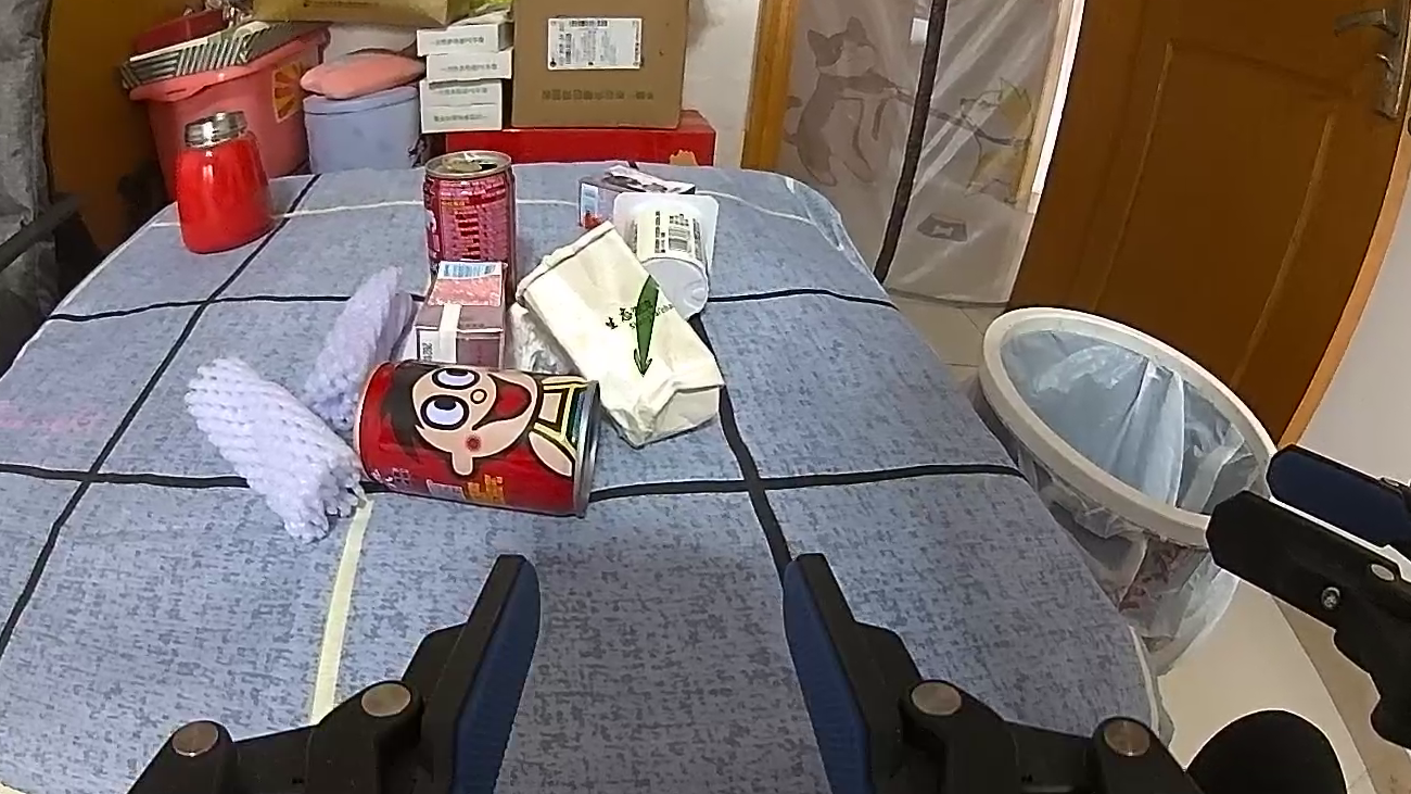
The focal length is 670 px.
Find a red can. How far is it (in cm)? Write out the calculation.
Pixel: (435, 427)
Opposite edges: (470, 502), (483, 368)
Size in pixels = √((483 - 470)² + (502 - 368)²) = 135 px
Actual size ≈ 4.8 cm
Depth = focal length · actual size / size in pixels = 670 · 4.8 / 135 = 23.8 cm
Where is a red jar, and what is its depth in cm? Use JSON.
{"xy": [218, 173], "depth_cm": 40.4}
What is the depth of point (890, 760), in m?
0.07
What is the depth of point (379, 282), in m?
0.32
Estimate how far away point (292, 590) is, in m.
0.20
